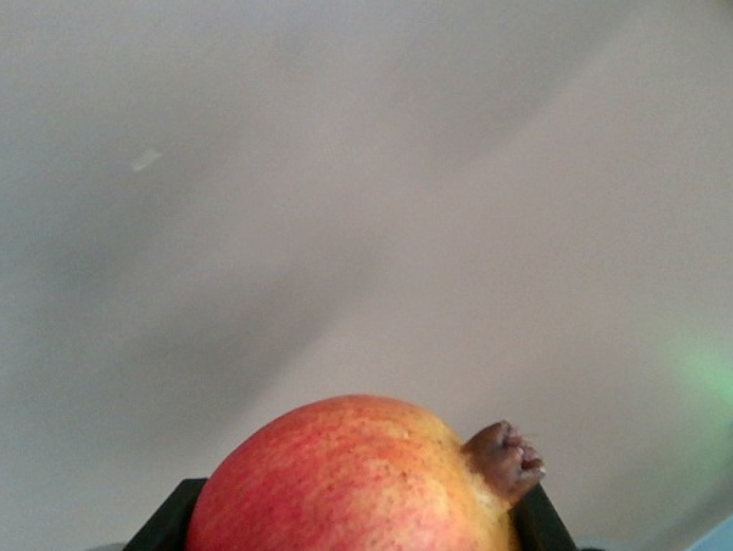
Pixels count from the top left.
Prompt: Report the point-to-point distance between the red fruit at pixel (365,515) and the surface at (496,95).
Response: The distance is about 224 mm.

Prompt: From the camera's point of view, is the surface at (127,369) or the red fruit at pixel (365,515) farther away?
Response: Looks like the surface at (127,369).

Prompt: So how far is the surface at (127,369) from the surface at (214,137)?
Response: I get 134 mm.

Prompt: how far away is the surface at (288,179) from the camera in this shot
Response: The depth is 270 mm.

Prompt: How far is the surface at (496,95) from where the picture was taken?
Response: 276 mm.

